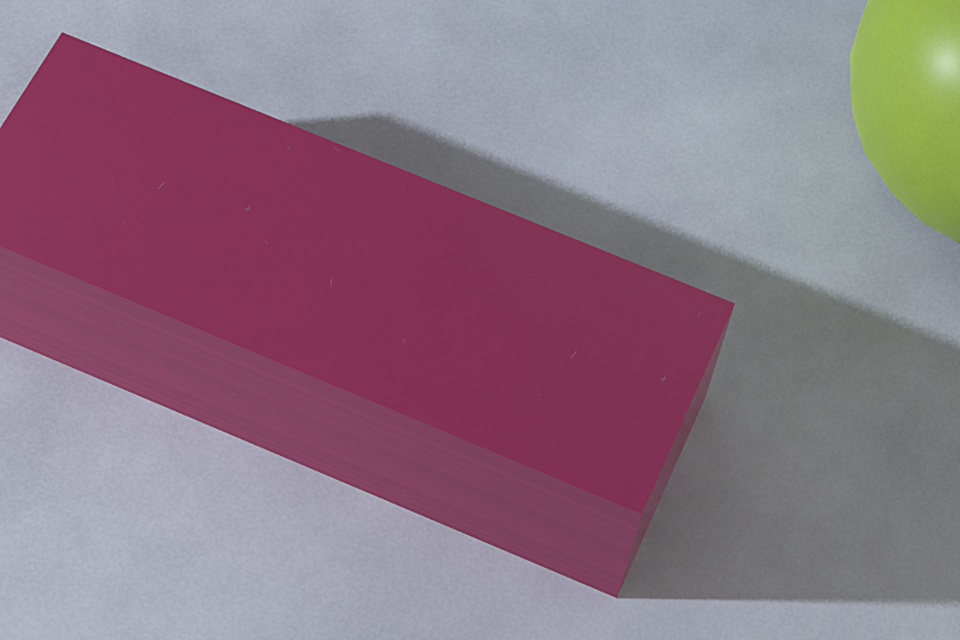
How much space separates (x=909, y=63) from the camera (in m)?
0.483

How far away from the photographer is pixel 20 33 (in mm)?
532

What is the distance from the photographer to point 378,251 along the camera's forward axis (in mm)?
470

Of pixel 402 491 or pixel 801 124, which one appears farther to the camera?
pixel 801 124

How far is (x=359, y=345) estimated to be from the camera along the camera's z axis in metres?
0.460

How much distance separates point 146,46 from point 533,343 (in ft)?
0.399

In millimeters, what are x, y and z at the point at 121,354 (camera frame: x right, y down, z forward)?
(-67, 6, 481)

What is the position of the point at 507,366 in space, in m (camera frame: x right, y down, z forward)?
(0.005, 0.008, 0.460)

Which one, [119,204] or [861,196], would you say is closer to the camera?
[119,204]

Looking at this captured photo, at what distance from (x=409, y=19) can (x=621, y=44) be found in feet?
0.147

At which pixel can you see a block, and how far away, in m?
[348, 312], 0.463 m

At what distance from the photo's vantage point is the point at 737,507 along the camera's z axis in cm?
49.0

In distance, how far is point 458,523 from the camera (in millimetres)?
480

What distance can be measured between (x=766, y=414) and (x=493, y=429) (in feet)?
0.233

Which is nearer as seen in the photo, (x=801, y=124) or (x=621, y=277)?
(x=621, y=277)

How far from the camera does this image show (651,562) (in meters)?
0.483

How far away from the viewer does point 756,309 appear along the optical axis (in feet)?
1.680

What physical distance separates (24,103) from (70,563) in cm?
8.6
